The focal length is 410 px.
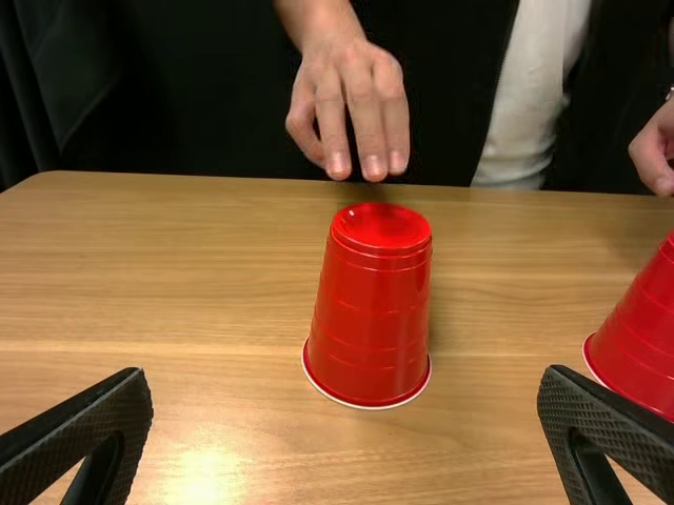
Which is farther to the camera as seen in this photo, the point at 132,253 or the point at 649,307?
the point at 132,253

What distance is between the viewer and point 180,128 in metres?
0.652

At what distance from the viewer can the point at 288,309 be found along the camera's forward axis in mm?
353

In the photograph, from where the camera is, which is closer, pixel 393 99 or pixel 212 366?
pixel 393 99

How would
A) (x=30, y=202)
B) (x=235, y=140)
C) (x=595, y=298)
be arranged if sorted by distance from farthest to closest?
1. (x=235, y=140)
2. (x=30, y=202)
3. (x=595, y=298)

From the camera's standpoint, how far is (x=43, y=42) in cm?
56.6

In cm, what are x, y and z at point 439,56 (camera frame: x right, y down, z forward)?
(14.2, -27.9, 58.7)

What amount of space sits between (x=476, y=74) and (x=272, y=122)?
314 mm

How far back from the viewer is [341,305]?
248mm

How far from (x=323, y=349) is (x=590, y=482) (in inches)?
8.33

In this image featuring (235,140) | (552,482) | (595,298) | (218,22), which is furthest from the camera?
(235,140)

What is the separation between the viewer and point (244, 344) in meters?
0.315

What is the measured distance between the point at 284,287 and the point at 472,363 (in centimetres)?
17.4

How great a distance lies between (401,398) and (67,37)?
2.092 ft

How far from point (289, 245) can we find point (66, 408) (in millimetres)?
382

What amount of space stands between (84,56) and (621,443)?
28.11 inches

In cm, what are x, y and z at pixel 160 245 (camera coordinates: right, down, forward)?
(-18.9, -0.5, 43.2)

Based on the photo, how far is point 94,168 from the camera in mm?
669

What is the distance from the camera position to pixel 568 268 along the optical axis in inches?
17.30

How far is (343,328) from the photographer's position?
0.829 feet

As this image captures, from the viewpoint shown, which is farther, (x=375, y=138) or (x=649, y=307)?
(x=649, y=307)

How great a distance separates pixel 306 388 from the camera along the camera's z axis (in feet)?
0.924

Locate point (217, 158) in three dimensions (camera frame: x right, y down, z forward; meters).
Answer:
(-0.202, -0.152, 0.675)
